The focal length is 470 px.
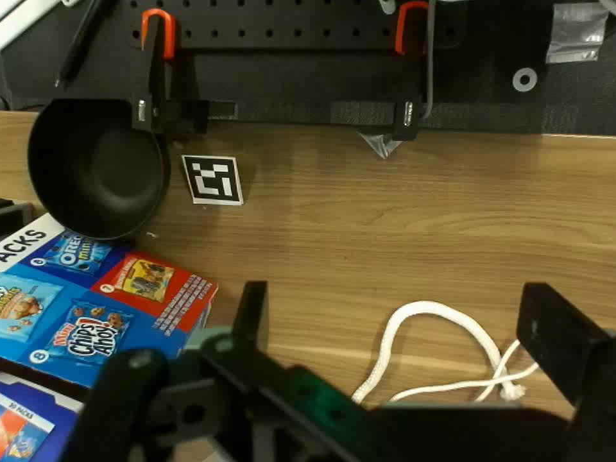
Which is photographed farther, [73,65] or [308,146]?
[308,146]

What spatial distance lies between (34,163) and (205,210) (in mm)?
203

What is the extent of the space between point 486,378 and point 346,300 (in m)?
0.199

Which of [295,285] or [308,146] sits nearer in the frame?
[308,146]

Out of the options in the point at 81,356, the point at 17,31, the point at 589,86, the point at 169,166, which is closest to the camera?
the point at 81,356

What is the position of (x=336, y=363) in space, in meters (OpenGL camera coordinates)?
(0.038, -0.176, -0.625)

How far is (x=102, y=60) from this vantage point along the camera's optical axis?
18.30 inches

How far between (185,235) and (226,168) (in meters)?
0.119

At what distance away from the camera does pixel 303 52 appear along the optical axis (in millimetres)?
439

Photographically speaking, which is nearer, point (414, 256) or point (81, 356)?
point (81, 356)

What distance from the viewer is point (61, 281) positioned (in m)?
0.500

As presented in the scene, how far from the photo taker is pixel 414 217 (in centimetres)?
55.3

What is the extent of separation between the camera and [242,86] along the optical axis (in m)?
0.460

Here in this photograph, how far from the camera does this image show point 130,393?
0.314 feet

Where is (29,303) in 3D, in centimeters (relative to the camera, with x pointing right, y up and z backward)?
(-27.2, -7.0, -45.8)

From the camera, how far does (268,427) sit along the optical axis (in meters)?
0.093

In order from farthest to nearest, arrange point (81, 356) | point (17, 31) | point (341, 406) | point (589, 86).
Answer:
point (589, 86), point (17, 31), point (81, 356), point (341, 406)

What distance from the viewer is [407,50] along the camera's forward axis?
412mm

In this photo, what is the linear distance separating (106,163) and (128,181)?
35 mm

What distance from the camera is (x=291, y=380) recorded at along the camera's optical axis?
9.4 cm

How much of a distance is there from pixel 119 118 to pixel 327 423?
0.578 m

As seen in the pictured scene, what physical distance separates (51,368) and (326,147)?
0.358m

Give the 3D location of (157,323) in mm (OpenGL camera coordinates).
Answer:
(-159, -98, -498)
